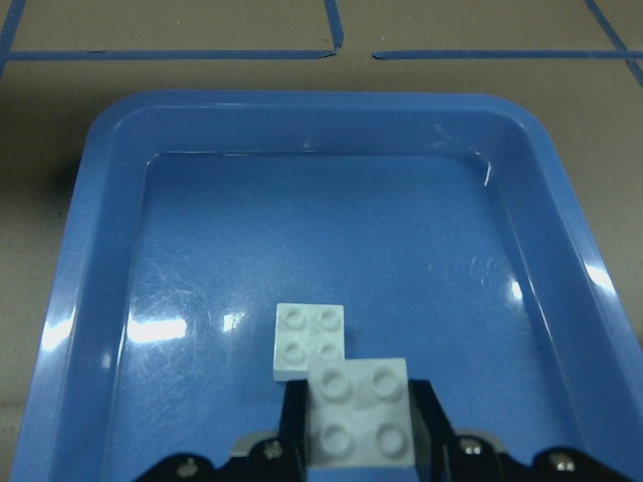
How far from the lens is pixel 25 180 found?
26.8cm

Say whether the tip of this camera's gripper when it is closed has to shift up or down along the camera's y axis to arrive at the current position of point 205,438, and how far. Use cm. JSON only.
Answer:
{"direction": "down", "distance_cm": 2.9}

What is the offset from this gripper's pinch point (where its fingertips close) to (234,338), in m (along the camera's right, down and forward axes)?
(-0.056, -0.009, 0.070)

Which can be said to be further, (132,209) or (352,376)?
(132,209)

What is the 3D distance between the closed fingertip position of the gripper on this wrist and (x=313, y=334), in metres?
0.058

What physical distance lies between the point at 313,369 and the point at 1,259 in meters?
0.190

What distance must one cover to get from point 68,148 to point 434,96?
225mm

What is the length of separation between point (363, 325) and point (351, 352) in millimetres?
16

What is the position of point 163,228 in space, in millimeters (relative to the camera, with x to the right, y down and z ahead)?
(-89, -7, 258)

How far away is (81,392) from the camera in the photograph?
19.9 cm

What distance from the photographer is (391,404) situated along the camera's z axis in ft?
0.475

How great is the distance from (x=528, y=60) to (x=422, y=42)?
86 millimetres

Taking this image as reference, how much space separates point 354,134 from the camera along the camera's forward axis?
29.0 centimetres

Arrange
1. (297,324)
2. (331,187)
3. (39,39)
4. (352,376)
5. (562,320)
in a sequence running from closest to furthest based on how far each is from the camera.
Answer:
1. (352,376)
2. (297,324)
3. (562,320)
4. (331,187)
5. (39,39)

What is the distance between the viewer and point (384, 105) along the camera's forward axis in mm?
281

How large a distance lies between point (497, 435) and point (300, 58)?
0.906ft

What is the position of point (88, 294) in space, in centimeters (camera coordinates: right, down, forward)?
(-10.7, 2.4, 21.3)

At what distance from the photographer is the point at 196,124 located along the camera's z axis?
275 millimetres

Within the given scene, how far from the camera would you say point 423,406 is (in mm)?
139

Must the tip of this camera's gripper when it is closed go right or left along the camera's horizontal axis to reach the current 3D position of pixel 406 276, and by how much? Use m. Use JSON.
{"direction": "right", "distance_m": 0.034}

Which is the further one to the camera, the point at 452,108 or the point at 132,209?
the point at 452,108

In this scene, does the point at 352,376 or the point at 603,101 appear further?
the point at 603,101

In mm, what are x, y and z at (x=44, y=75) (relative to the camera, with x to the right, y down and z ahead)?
(-187, -111, 311)

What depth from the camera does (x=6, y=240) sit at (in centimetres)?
24.7

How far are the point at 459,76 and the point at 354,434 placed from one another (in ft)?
0.958

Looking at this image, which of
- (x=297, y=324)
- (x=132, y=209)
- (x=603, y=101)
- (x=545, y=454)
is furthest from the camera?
(x=603, y=101)

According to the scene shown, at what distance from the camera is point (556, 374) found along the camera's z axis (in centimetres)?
23.5
